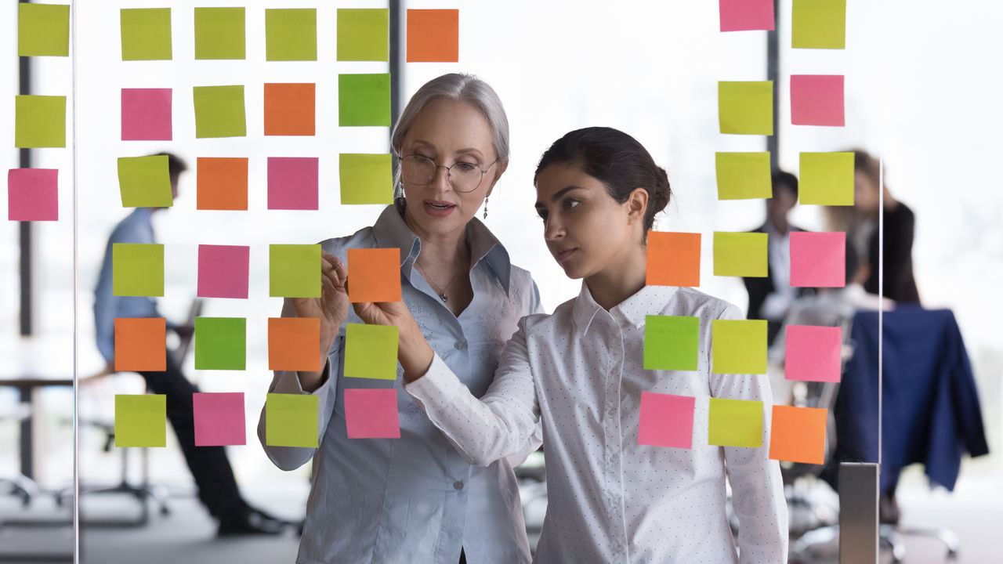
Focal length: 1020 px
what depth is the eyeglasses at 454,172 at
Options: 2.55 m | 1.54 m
1.54 m
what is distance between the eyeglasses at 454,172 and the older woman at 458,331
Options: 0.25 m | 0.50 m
0.25 m
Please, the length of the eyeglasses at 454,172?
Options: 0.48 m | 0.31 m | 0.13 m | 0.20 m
0.13 m
